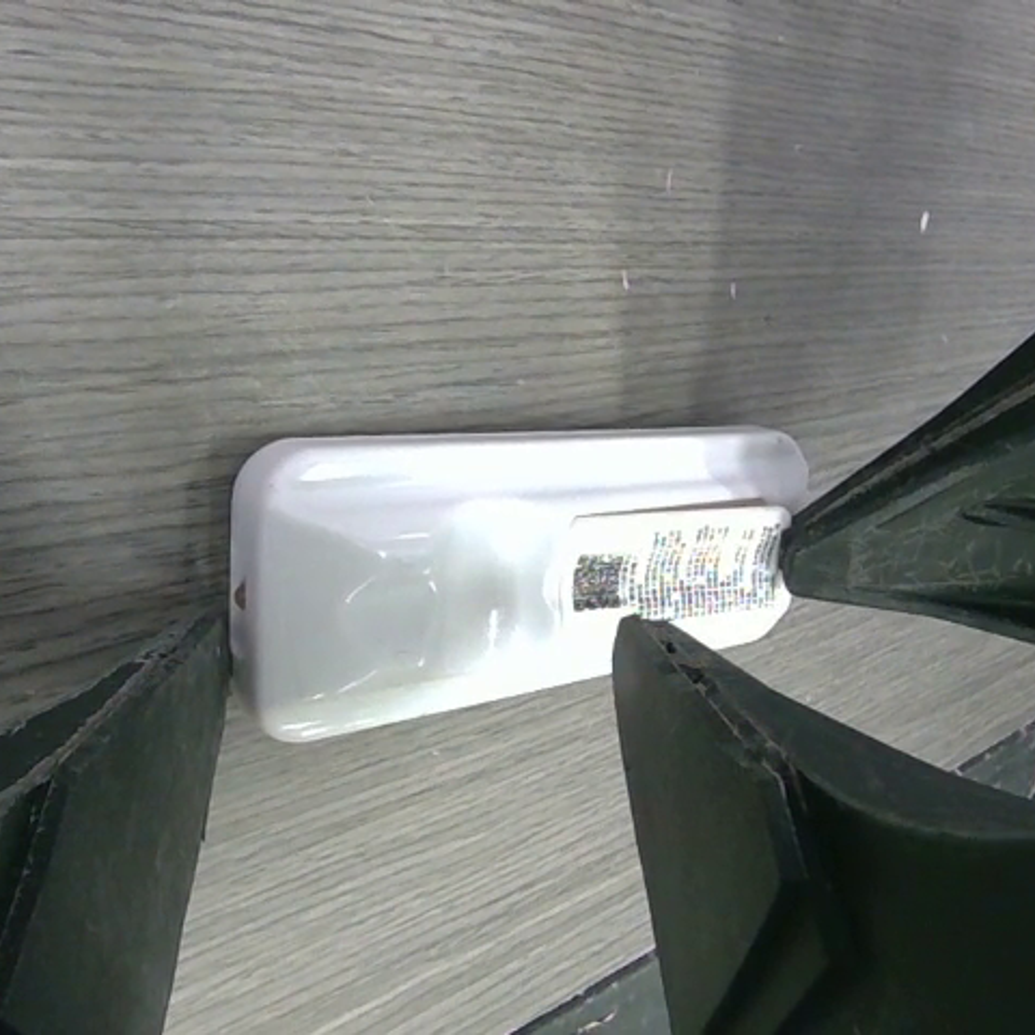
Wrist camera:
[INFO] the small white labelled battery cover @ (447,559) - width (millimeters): 47
